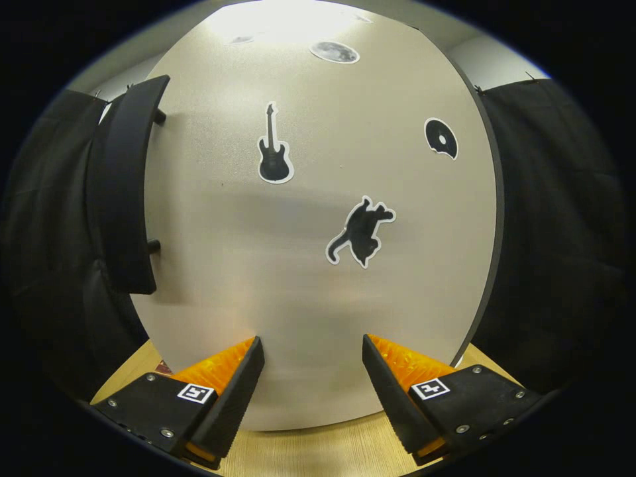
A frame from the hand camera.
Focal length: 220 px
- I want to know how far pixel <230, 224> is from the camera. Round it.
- In this image, the depth of pixel <230, 224> is roughly 0.13 metres.
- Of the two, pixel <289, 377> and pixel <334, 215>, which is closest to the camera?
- Weighing pixel <289, 377> against pixel <334, 215> for camera distance, the nearer is pixel <334, 215>.
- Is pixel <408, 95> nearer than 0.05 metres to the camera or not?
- No
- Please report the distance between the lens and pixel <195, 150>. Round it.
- Measured from the camera, pixel <195, 150> is 0.11 metres away.
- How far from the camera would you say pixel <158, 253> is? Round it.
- The picture puts pixel <158, 253> at a depth of 0.12 metres.
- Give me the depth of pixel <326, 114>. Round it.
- In camera coordinates, pixel <326, 114> has a depth of 0.13 metres.
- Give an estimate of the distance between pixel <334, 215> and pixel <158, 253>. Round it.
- A straight line from pixel <334, 215> to pixel <158, 253> would be 0.13 metres long.
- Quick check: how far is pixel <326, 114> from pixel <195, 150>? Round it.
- Pixel <326, 114> and pixel <195, 150> are 0.09 metres apart.
